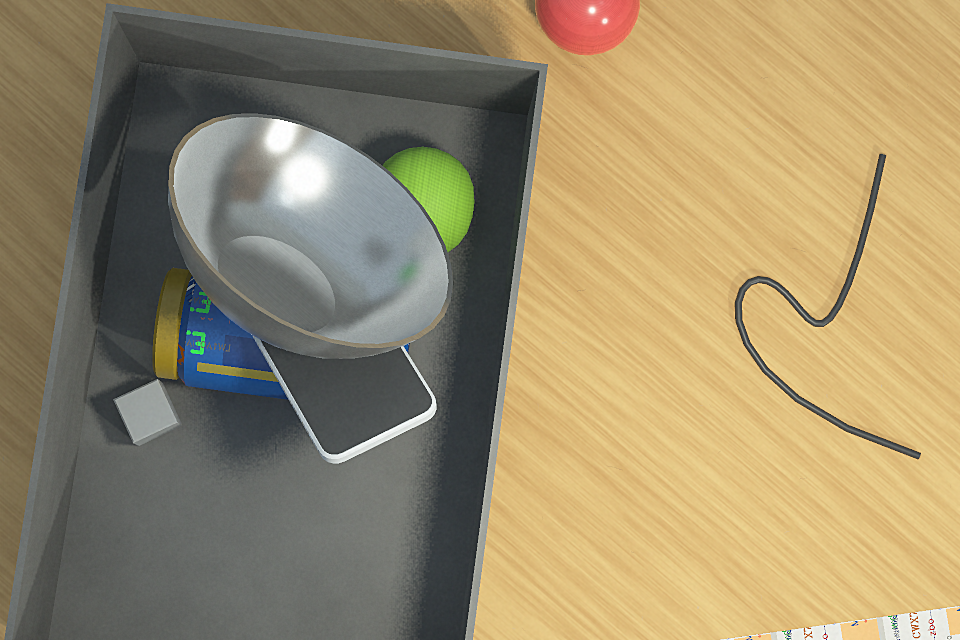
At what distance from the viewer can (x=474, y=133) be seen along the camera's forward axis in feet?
4.16

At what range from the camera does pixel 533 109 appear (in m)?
1.17

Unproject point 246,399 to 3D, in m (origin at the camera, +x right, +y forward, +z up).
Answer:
(-0.147, 1.242, -0.050)

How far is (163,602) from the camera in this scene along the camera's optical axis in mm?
1224

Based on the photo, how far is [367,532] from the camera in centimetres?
123.4

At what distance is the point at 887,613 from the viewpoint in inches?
48.94

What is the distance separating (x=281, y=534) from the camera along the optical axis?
123.2 centimetres

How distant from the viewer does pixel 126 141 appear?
125.7 centimetres

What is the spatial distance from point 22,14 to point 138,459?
0.975 ft

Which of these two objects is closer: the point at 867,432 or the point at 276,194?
the point at 276,194

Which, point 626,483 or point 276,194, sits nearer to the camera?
point 276,194

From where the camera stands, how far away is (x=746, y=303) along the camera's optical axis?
126.4cm

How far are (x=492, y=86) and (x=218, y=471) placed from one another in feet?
0.97

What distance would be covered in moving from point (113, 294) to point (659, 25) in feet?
1.29

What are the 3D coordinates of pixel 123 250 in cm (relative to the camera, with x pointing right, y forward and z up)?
(-22.6, 125.0, 4.4)

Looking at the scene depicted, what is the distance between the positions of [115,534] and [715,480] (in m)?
0.38
